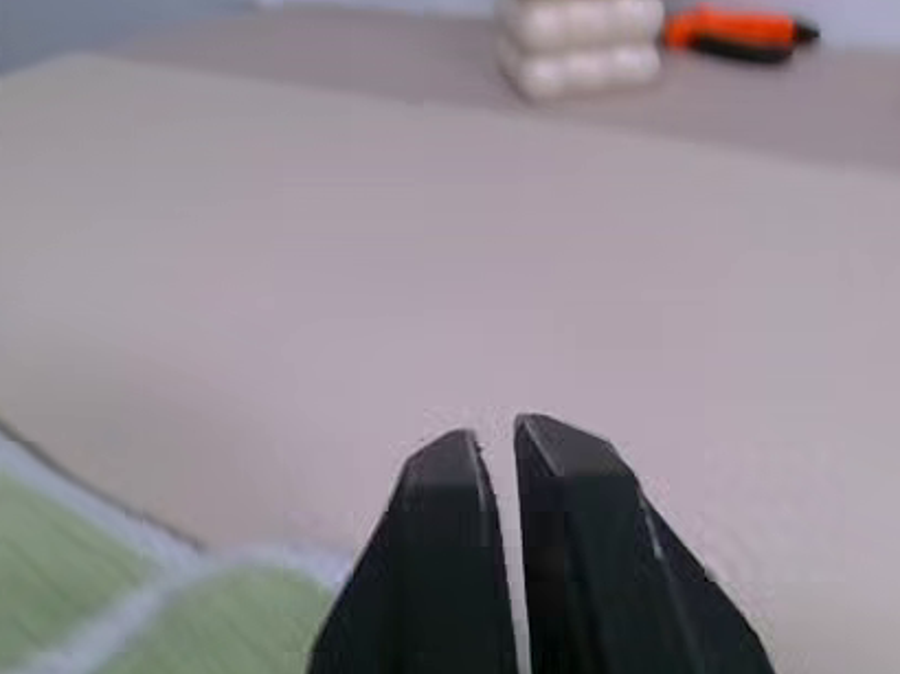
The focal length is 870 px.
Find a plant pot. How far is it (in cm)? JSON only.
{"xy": [582, 9], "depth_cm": 48.3}
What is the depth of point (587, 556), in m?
0.068
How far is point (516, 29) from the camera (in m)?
0.501
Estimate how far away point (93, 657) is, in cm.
19.5
